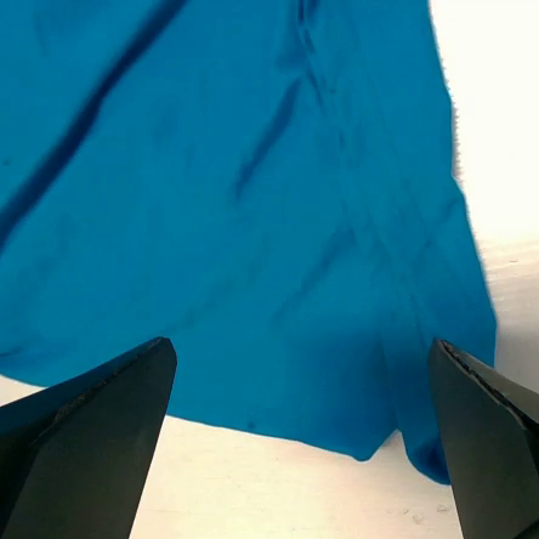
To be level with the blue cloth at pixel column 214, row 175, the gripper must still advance 0.123 m.
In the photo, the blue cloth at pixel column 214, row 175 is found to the left of the gripper.
